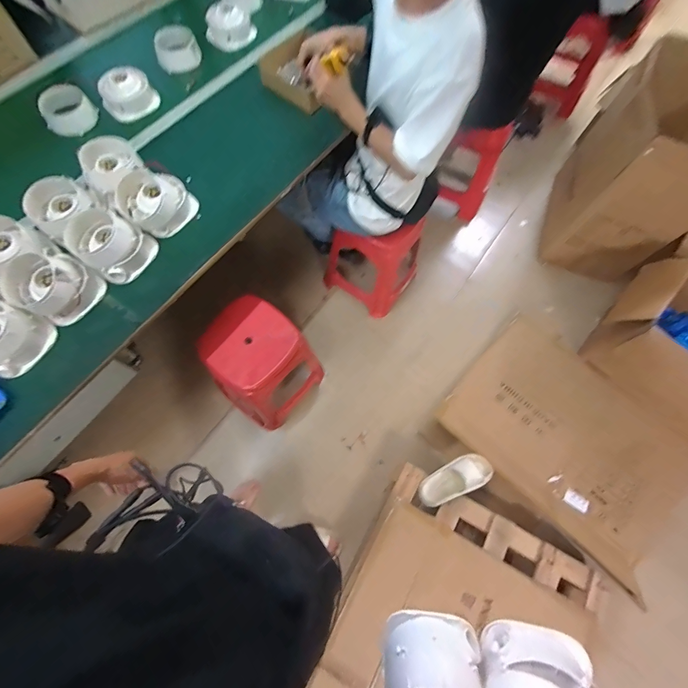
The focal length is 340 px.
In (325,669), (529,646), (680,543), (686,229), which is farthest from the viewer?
(680,543)

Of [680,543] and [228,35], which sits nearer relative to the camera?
[228,35]

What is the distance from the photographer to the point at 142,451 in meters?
1.363

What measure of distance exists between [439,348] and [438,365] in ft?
0.265

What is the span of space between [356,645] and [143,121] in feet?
5.428

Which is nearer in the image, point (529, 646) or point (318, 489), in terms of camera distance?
point (529, 646)

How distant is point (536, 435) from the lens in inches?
54.59

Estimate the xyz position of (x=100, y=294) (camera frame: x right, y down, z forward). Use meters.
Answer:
(-0.538, -0.108, 0.757)

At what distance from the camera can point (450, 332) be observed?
155.7 centimetres

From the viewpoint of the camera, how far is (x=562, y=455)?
1346mm

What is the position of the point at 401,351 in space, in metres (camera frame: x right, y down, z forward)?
(0.256, 0.035, 1.530)

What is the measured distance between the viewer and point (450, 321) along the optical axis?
157.5 cm

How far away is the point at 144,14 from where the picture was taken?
111.6 cm

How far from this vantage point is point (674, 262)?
1238 mm

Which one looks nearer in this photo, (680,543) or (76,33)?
(76,33)

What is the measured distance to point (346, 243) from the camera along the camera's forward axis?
1.315 meters

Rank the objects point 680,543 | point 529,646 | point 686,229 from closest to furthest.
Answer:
1. point 529,646
2. point 686,229
3. point 680,543

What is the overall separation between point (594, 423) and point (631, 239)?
2.505 feet

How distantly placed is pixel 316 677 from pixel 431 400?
962mm

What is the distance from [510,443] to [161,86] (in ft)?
5.639

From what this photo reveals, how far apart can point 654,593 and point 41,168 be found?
2.649m

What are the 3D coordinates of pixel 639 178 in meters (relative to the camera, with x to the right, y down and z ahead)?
(1.041, -0.583, 1.205)

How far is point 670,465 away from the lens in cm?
141.4
